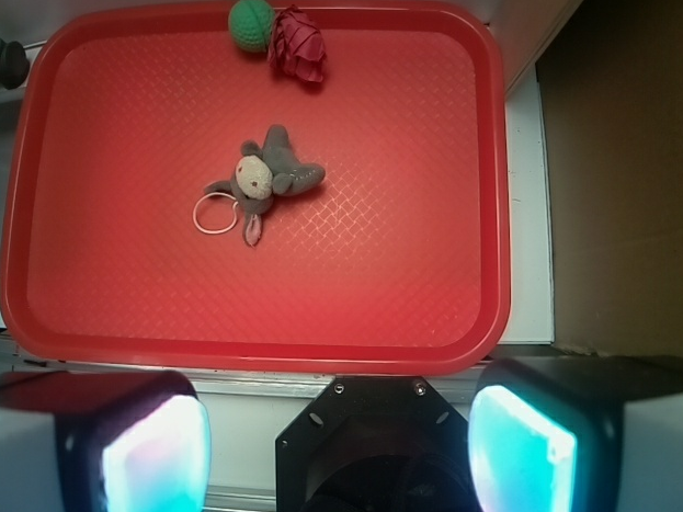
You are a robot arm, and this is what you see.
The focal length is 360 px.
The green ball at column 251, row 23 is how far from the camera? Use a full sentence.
From where the picture was taken, the green ball at column 251, row 23 is about 28.4 centimeters away.

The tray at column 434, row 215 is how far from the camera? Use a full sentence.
From where the picture was taken, the tray at column 434, row 215 is about 29.3 centimeters away.

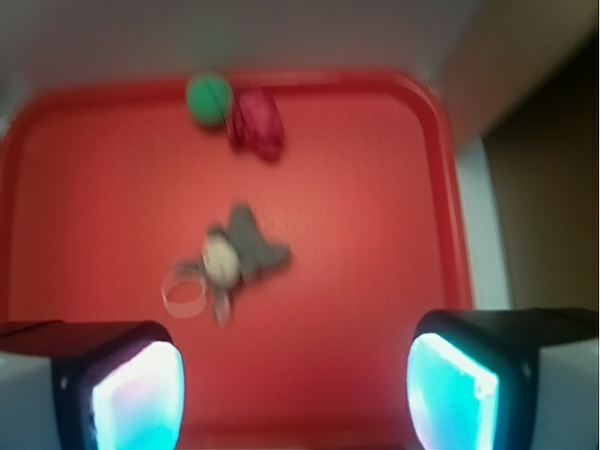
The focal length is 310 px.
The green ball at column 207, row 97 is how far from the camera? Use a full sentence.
From where the picture was taken, the green ball at column 207, row 97 is about 25.8 centimeters away.

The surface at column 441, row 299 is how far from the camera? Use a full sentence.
From where the picture was taken, the surface at column 441, row 299 is about 25.1 centimeters away.

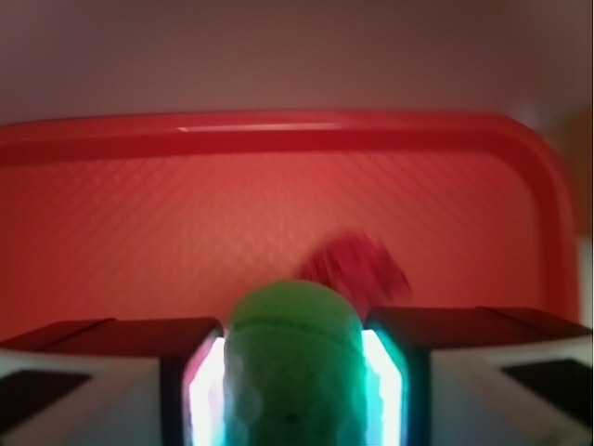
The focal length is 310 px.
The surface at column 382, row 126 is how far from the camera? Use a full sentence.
From where the picture was taken, the surface at column 382, row 126 is about 18.6 centimeters away.

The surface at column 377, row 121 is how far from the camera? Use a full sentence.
From where the picture was taken, the surface at column 377, row 121 is about 18.6 centimeters away.

